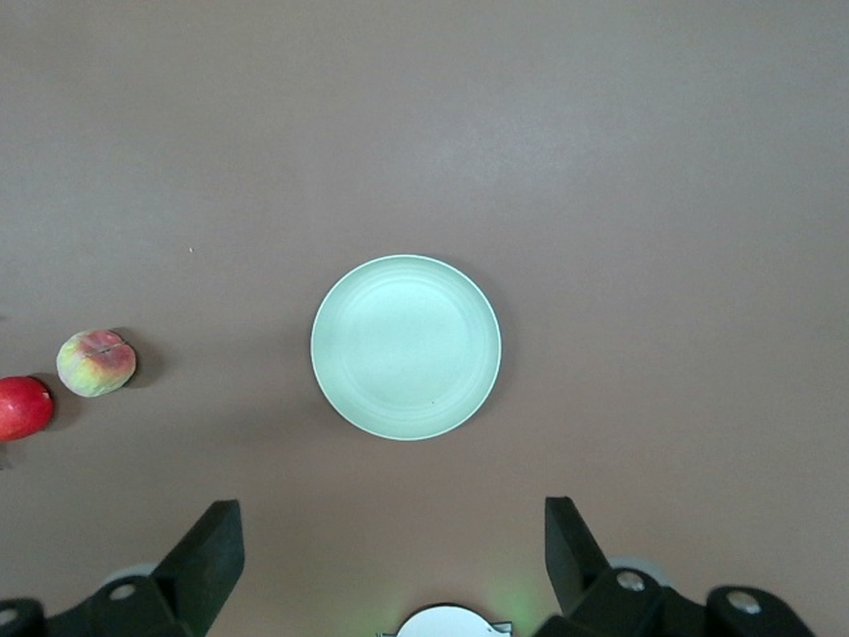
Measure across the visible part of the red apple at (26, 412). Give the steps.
True size ~ 7.0 cm
Opposite edges: (26, 377), (26, 435)
Size in pixels = 435 - 377 = 58 px
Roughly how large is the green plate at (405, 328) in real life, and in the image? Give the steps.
True size ~ 22.3 cm
Opposite edges: (312, 347), (500, 347)
Size in pixels = 500 - 312 = 188 px
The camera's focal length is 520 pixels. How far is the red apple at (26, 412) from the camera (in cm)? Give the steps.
Depth = focal length * true size / size in pixels = 520 * 7.0 / 58 = 62.8 cm
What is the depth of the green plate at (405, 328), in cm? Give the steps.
Depth = focal length * true size / size in pixels = 520 * 22.3 / 188 = 61.7 cm
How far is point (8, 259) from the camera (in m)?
0.621
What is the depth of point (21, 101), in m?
0.589
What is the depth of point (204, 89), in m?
0.582
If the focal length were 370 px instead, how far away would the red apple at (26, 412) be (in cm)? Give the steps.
Depth = focal length * true size / size in pixels = 370 * 7.0 / 58 = 44.7 cm
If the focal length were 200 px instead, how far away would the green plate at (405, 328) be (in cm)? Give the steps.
Depth = focal length * true size / size in pixels = 200 * 22.3 / 188 = 23.7 cm
